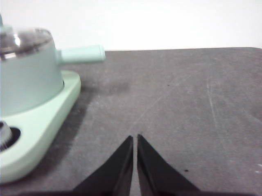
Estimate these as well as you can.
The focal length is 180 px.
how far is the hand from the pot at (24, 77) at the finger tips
About 0.217 m.
